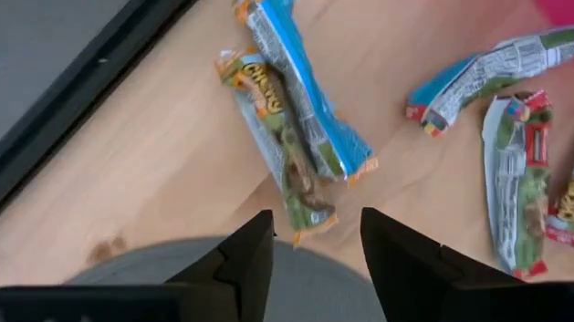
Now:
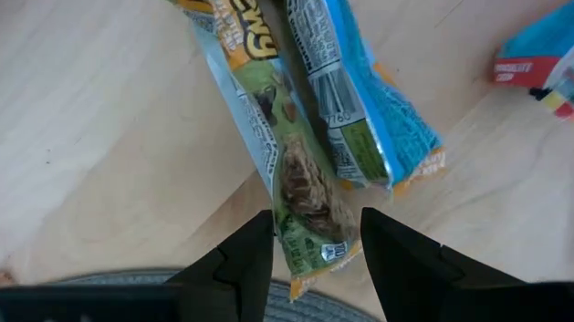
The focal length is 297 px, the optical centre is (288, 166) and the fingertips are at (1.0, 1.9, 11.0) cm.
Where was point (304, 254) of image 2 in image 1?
[300, 218]
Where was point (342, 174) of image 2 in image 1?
[320, 171]
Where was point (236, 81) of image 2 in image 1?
[260, 123]
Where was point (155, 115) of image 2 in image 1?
[211, 142]
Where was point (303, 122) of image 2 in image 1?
[297, 143]
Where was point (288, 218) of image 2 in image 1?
[290, 197]
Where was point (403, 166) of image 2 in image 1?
[351, 166]
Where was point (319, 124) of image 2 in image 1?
[306, 144]
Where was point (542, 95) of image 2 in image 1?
[424, 124]
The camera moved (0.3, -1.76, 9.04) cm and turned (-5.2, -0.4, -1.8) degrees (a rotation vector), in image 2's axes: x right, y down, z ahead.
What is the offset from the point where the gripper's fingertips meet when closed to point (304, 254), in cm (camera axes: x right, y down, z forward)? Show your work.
In image 1: (300, 218)
Lens distortion: small
With the camera's turn undone = (300, 218) rotated by (5.2, 0.4, 1.8) degrees = (301, 191)
Shift in y = 191 - 254 = -63 px
Pixels from centre = 191 - 166 = 25 px
Depth = (focal length * move down - pixels from centre * move ahead) / shift = (297 * (-1.76) - 25 * 9.04) / (-63) = (-522.72 - 226) / (-63) = -748.72 / (-63) = 11.9 cm
Right of the camera = (x - centre x) * depth / focal length = (304 - 288) * 11.9 / 297 = 0.6 cm
Down from the camera = (y - centre y) * depth / focal length = (254 - 166) * 11.9 / 297 = 3.5 cm
From the fingertips = (right, down, depth) - fingertips = (0.6, 3.5, 11.9) - (1.0, 1.9, 11.0) = (-0.4, 1.6, 0.9) cm
Would the fingertips close on that exact spot? no
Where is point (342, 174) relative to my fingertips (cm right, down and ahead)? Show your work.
In image 1: (320, 171)
Lens distortion: small
With the camera's turn undone = (320, 171) rotated by (5.2, 0.4, 1.8) degrees = (322, 145)
Shift in y = 145 - 174 = -29 px
Pixels from centre = 145 - 166 = -21 px
Depth = (focal length * move down - pixels from centre * move ahead) / shift = (297 * (-1.76) - (-21) * 9.04) / (-29) = (-522.72 - (-189.84)) / (-29) = -332.88 / (-29) = 11.5 cm
Right of the camera = (x - centre x) * depth / focal length = (342 - 288) * 11.5 / 297 = 2.1 cm
Down from the camera = (y - centre y) * depth / focal length = (174 - 166) * 11.5 / 297 = 0.3 cm
From the fingertips = (right, down, depth) - fingertips = (2.1, 0.3, 11.5) - (1.0, 1.9, 11.0) = (1.1, -1.6, 0.5) cm
Would the fingertips close on that exact spot? maybe
